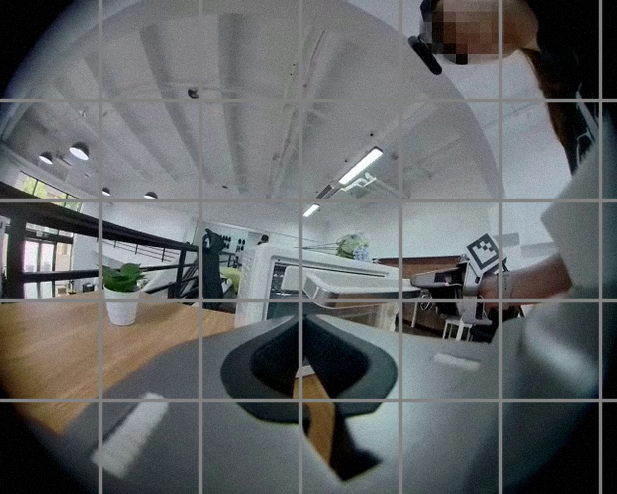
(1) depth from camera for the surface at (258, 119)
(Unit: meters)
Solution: The camera is 2.29 m from the surface at (258, 119).
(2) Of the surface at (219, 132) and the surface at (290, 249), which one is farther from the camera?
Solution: That would be the surface at (219, 132).
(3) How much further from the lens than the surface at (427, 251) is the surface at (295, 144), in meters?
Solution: 0.38 m.
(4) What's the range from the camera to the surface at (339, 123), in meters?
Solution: 2.11 m.
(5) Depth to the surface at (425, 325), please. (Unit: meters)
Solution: Looks like 2.08 m.
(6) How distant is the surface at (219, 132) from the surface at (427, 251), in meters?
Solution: Just about 5.33 m.
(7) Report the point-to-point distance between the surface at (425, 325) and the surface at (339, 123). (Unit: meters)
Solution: ~4.10 m
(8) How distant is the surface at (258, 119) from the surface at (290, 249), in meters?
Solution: About 3.36 m, straight-line.
